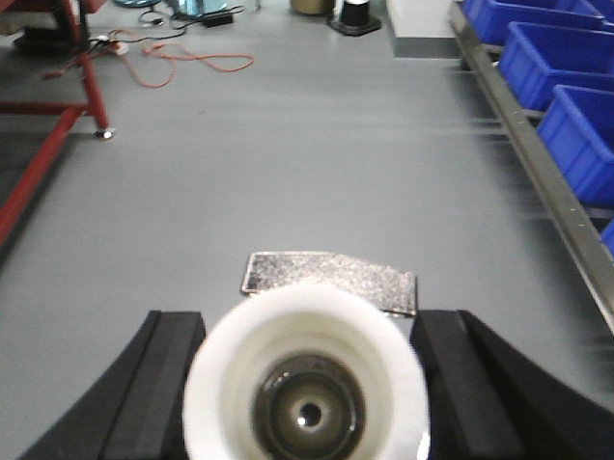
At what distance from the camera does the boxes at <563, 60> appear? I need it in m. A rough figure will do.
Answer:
about 1.77 metres
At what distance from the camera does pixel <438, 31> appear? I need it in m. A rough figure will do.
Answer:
about 2.38 metres
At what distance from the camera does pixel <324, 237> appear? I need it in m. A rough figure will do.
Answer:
about 1.60 metres
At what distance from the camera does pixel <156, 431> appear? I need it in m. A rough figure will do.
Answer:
about 0.08 metres
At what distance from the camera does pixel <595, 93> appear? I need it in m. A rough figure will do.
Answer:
about 1.42 metres
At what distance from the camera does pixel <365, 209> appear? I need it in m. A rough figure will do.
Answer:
about 1.70 metres
